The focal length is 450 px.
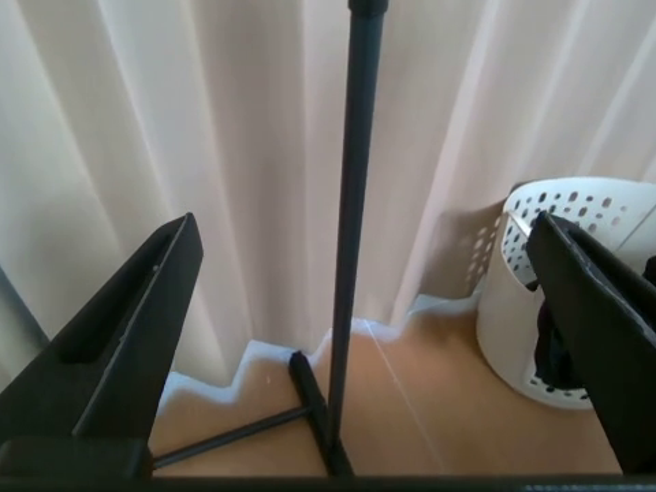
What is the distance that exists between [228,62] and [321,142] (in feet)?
0.504

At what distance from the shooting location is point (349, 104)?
0.345 metres

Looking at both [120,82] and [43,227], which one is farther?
[43,227]

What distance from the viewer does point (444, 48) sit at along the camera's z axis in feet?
1.905

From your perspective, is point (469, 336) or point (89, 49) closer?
point (89, 49)

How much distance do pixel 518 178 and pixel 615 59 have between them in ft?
0.841

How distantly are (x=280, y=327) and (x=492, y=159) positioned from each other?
50.8 centimetres

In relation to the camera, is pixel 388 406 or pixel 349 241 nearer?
pixel 349 241

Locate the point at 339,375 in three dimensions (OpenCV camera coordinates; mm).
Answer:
(16, 181, 630)

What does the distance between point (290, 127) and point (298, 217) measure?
0.149 m

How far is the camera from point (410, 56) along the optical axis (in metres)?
0.599

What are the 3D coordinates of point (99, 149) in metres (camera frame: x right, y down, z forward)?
(-0.263, -0.111, 0.517)

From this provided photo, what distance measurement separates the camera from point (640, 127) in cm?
87.9

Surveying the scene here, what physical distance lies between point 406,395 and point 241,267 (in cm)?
43.5

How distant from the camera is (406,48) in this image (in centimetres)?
59.3

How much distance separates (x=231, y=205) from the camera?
0.695m

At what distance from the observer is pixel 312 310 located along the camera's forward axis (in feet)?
2.776

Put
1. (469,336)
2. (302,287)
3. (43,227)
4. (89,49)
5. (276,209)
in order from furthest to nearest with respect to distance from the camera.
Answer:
(469,336) → (302,287) → (276,209) → (43,227) → (89,49)

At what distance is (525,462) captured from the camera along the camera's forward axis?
83.1 centimetres

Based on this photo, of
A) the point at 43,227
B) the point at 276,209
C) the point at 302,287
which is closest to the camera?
the point at 43,227

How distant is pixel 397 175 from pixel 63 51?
479mm

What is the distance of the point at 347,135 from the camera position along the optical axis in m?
0.362

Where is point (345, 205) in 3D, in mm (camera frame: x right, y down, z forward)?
(15, -37, 411)
